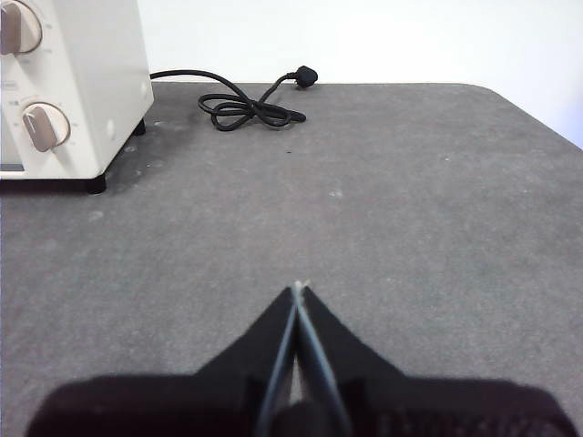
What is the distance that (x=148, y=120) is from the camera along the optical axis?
0.566m

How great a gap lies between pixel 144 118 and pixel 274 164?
0.226 m

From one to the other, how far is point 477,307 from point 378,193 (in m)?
0.163

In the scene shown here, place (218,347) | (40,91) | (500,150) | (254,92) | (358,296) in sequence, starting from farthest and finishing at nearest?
(254,92), (500,150), (40,91), (358,296), (218,347)

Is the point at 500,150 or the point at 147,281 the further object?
the point at 500,150

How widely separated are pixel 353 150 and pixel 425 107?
0.213 m

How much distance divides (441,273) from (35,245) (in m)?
0.324

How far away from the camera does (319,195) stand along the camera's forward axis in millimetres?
415

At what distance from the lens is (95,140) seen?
35.9 centimetres

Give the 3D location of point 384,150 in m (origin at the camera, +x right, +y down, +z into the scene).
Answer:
(0.107, -0.083, 0.510)

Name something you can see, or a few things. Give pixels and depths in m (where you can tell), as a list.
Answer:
- oven (68, 86): 0.323 m
- cord (245, 105)

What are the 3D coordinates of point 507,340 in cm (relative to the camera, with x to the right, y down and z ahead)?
(13.6, 8.1, 26.8)

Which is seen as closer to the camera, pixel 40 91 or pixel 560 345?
pixel 560 345

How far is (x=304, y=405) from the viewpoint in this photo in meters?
0.101

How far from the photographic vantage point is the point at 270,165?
0.466m

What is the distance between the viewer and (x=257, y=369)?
8.0cm

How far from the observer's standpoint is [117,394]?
5.4cm

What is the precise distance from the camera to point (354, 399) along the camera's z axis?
63mm
